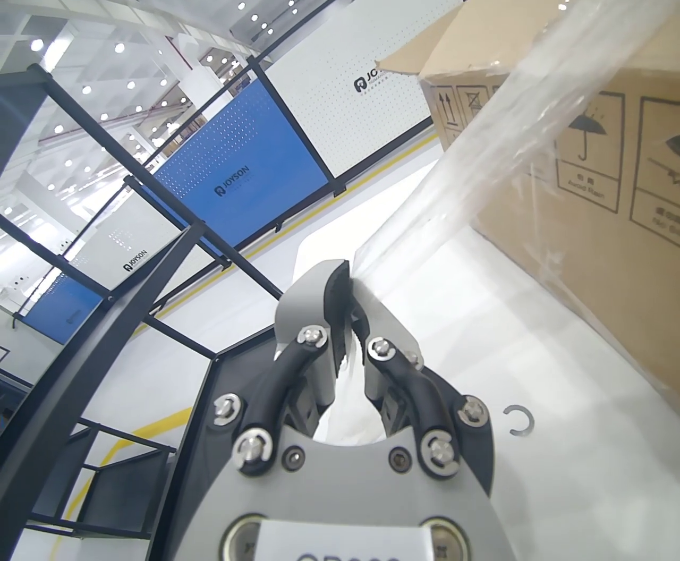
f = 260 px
Is point (481, 231) more than 350 mm from where the picture was taken? Return a boolean.

false

Give me the range from the camera to point (318, 135). I need it in millimeters.

2069

From where this photo was taken, how far away is point (576, 326) in millimeters?

170

What's the depth to point (419, 421) in millimeters?

65

